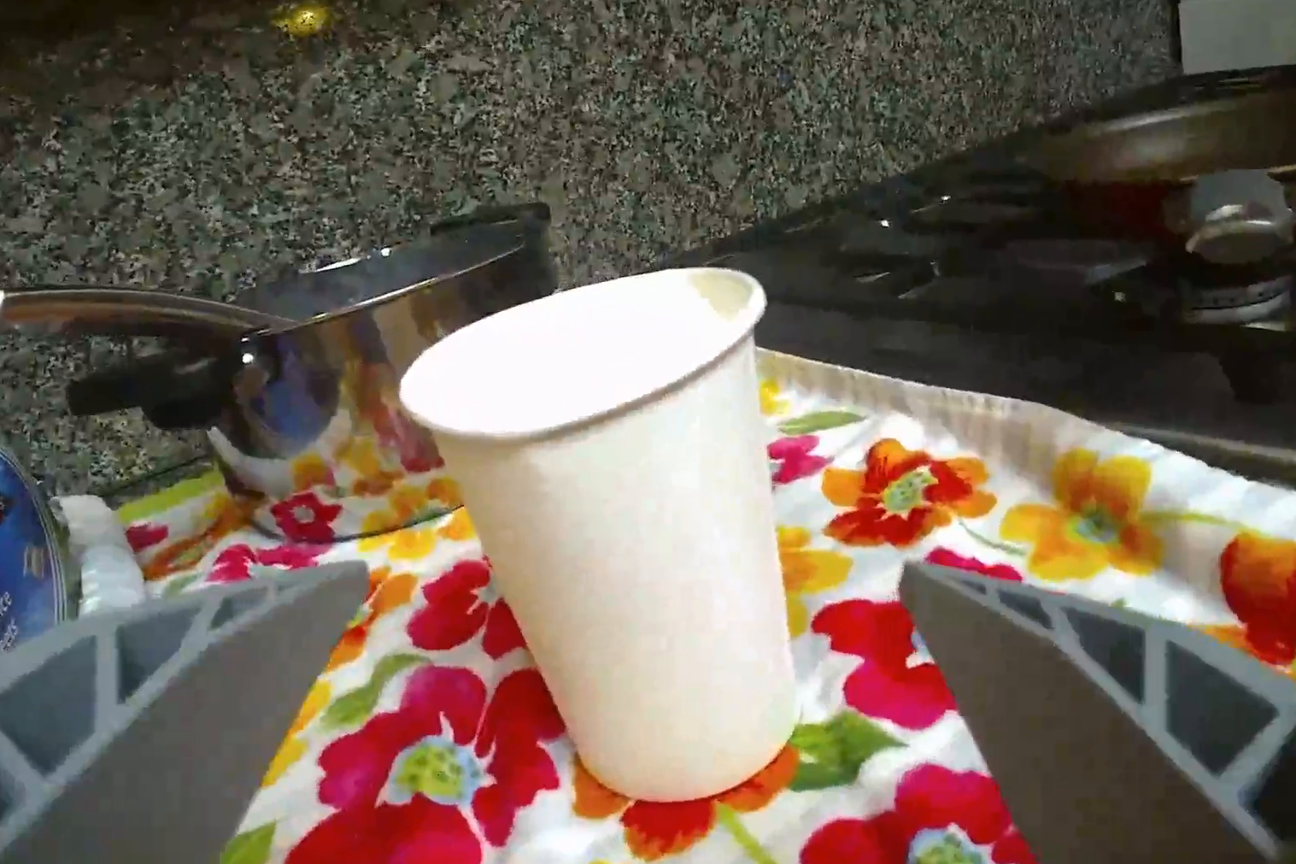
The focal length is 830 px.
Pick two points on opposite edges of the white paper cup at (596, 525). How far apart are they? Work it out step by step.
True span ≈ 12.3 cm
Edges: (578, 288), (618, 791)
Apparent span = √((618 - 578)² + (791 - 288)²) = 505 px
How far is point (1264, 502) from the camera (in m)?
0.20
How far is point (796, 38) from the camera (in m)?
0.77
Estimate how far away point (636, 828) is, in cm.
18.1
